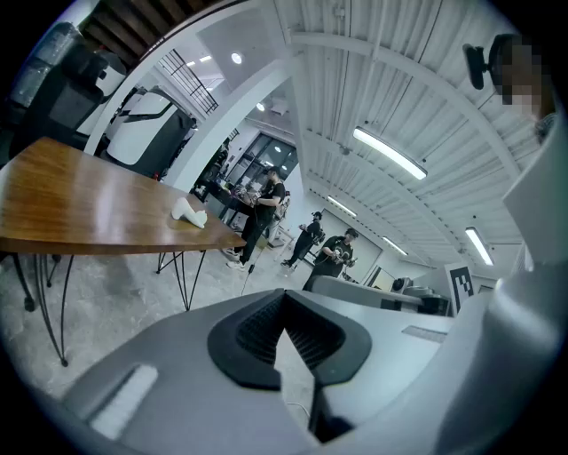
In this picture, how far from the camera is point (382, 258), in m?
approx. 3.65 m

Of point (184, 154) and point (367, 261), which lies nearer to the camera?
point (184, 154)

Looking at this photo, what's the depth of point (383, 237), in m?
approx. 3.68 m

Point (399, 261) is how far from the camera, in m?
approx. 3.55 m

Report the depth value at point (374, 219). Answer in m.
approx. 3.72 m

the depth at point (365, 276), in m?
approx. 3.62 m

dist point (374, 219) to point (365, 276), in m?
approx. 1.83 m

